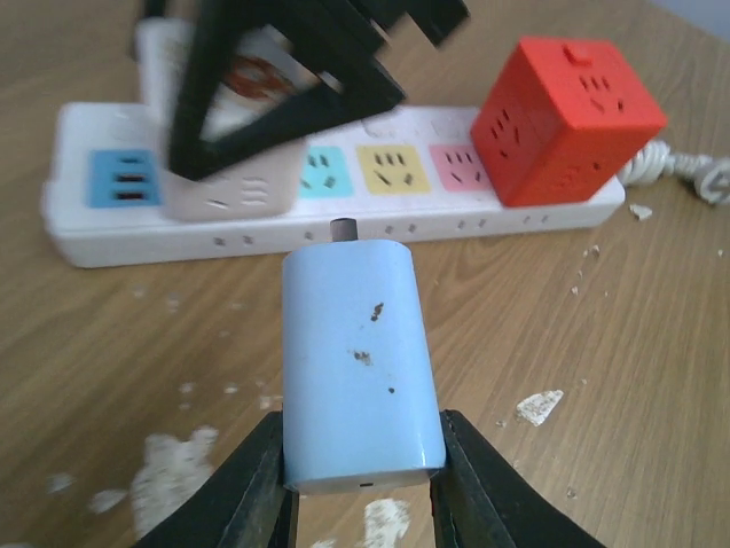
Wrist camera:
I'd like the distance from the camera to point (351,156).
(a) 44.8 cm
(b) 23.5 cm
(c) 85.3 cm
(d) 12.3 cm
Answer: b
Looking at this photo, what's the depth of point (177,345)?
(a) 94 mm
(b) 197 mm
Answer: b
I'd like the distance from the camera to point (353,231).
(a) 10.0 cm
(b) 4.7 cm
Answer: a
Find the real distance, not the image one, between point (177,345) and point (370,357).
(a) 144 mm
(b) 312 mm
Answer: a
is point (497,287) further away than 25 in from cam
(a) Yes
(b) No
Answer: b
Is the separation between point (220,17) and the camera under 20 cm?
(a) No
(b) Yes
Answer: b
